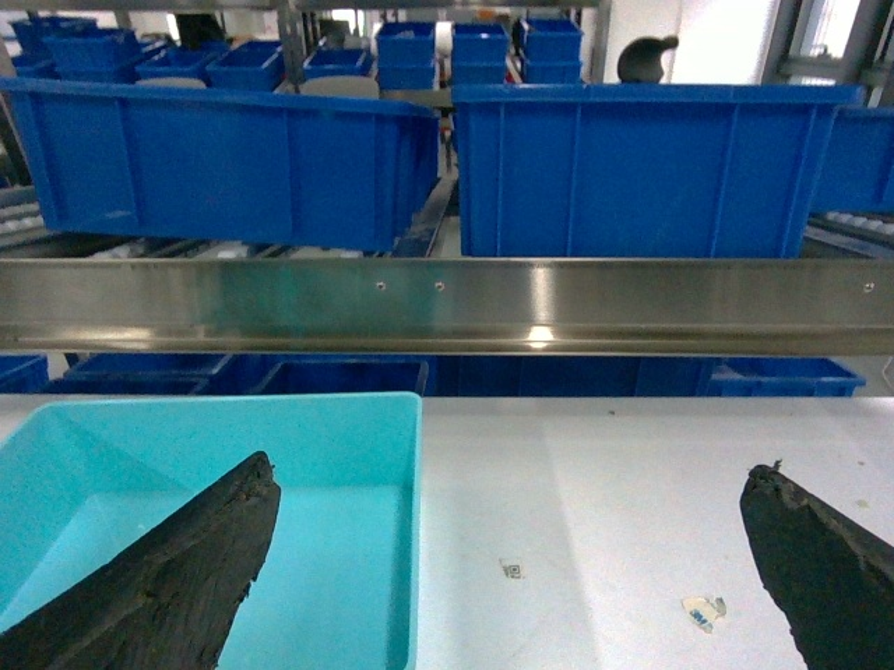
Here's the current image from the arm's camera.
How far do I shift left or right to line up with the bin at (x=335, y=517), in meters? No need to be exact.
Left: 0.12 meters.
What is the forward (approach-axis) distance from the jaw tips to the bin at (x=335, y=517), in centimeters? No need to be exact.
25 centimeters.
